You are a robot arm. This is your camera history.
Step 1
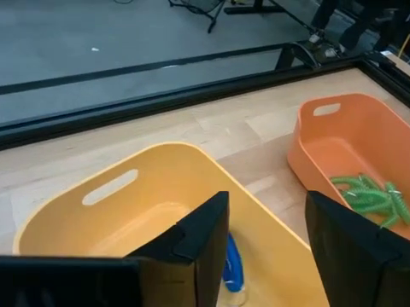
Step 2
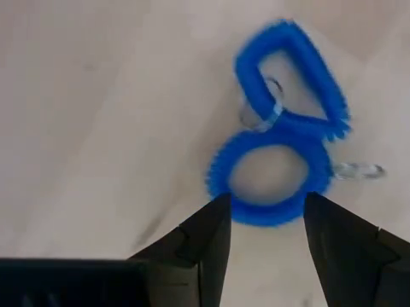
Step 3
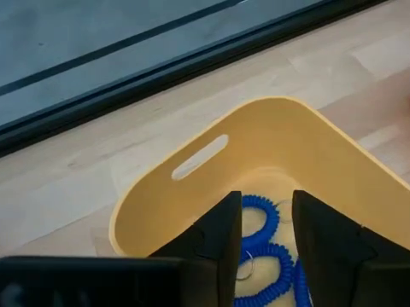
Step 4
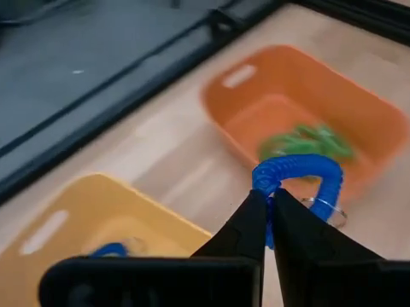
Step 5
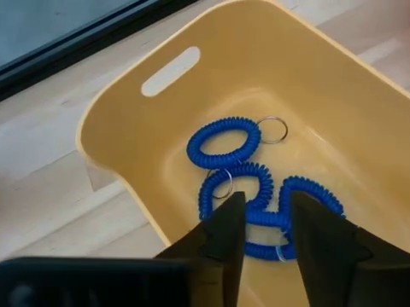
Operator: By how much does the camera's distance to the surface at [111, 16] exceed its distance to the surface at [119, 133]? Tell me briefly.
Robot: About 0.3 ft further away.
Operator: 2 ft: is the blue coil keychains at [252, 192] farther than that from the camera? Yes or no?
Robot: No
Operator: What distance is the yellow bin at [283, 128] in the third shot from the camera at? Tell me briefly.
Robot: The yellow bin at [283, 128] in the third shot sits about 0.7 ft away.
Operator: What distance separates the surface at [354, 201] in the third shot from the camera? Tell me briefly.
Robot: About 0.6 ft from the camera.
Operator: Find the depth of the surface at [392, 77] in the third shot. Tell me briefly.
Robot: That's 0.9 ft.
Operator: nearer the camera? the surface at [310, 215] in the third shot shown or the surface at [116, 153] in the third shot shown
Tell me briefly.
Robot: The closer one is the surface at [310, 215] in the third shot shown.
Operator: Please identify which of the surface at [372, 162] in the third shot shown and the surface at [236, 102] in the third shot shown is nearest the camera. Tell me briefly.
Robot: The surface at [372, 162] in the third shot shown is closest.
